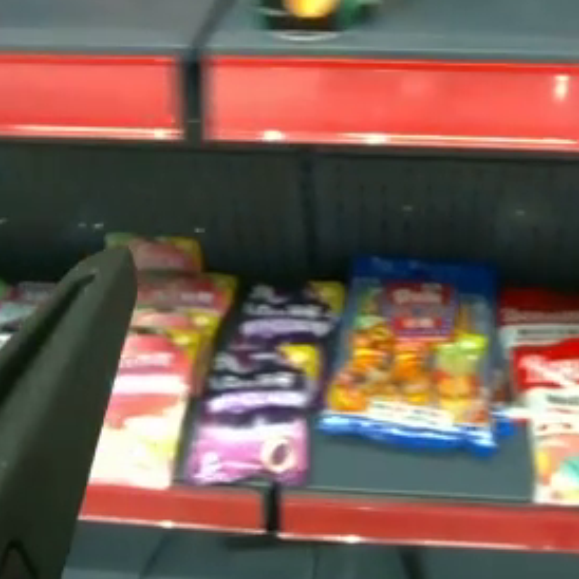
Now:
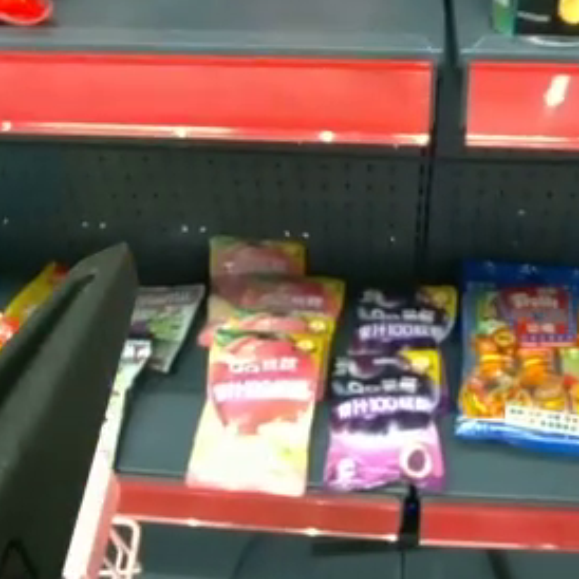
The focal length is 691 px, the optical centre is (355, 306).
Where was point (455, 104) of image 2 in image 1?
[201, 99]
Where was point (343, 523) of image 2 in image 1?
[211, 516]
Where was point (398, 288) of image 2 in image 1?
[288, 284]
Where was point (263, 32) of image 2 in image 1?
[17, 29]
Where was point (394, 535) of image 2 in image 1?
[262, 529]
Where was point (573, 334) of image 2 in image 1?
[449, 329]
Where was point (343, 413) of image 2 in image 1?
[214, 407]
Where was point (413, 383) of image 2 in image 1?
[288, 378]
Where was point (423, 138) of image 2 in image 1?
[171, 132]
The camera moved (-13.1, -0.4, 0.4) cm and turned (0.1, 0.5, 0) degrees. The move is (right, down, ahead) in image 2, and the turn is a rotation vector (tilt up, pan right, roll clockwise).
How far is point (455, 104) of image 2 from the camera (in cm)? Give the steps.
Match in image 1: (201, 99)
Lens distortion: small
With the camera's turn undone = (201, 99) rotated by (-0.1, -0.5, 0) degrees = (195, 100)
Parallax in x = 195 - 455 = -260 px
Pixels from centre = 195 - 355 = -160 px
Depth = (focal length × move right - pixels from centre × move ahead) / parallax = (691 × (-13.1) - (-160) × 0.4) / (-260) = (-9052.1 - (-64)) / (-260) = -8988.1 / (-260) = 34.6 cm
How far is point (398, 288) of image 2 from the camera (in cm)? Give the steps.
Match in image 1: (288, 284)
Lens distortion: small
With the camera's turn undone = (288, 284) rotated by (-0.1, -0.5, 0) degrees = (282, 285)
Parallax in x = 282 - 398 = -116 px
Pixels from centre = 282 - 355 = -73 px
Depth = (focal length × move right - pixels from centre × move ahead) / parallax = (691 × (-13.1) - (-73) × 0.4) / (-116) = (-9052.1 - (-29.2)) / (-116) = -9022.9 / (-116) = 77.8 cm
